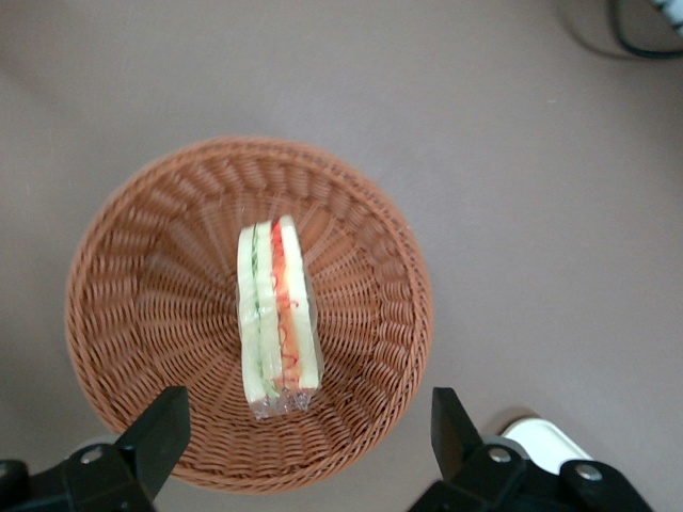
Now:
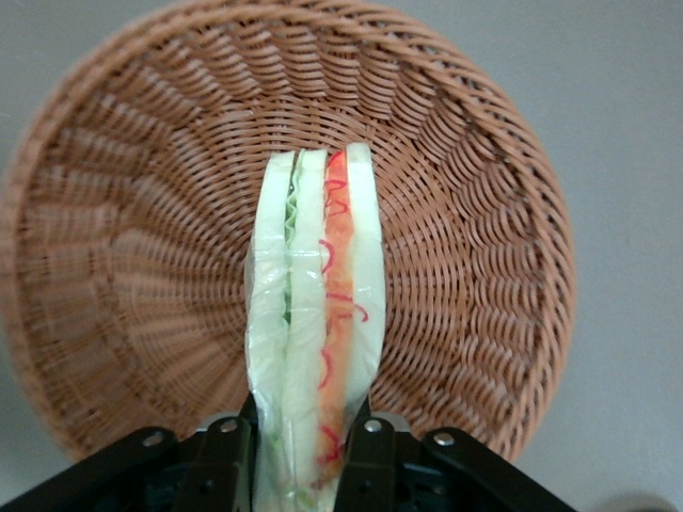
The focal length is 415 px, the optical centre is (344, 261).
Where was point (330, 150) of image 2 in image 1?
[273, 221]
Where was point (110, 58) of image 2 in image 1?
[134, 190]
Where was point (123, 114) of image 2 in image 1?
[140, 219]
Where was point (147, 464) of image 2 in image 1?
on the gripper
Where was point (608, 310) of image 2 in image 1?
[466, 292]
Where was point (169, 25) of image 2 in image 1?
[167, 168]
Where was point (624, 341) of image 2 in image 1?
[480, 310]
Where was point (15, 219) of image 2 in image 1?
[80, 295]
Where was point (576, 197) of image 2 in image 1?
[433, 225]
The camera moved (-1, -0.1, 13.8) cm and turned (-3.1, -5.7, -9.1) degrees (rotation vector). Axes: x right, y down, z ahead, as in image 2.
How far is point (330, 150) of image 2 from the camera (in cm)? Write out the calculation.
In image 1: (273, 221)
Lens distortion: small
With the camera's turn undone = (273, 221) rotated by (3.1, 5.7, 9.1) degrees = (323, 191)
Shift in y = 191 - 150 = 41 px
Pixels from centre = 191 - 261 = -70 px
Depth = (focal length × move down - pixels from centre × move ahead) / shift = (415 × (-0.1) - (-70) × 13.8) / 41 = (-41.5 - (-966)) / 41 = 924.5 / 41 = 22.5 cm
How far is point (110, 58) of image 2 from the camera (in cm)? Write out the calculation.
In image 1: (134, 190)
Lens distortion: small
With the camera's turn undone = (134, 190) rotated by (3.1, 5.7, 9.1) degrees = (196, 142)
Shift in x = 196 - 110 = 86 px
Pixels from centre = 196 - 344 = -148 px
Depth = (focal length × move right - pixels from centre × move ahead) / shift = (415 × (-1) - (-148) × 13.8) / 86 = (-415 - (-2042.4)) / 86 = 1627.4 / 86 = 18.9 cm
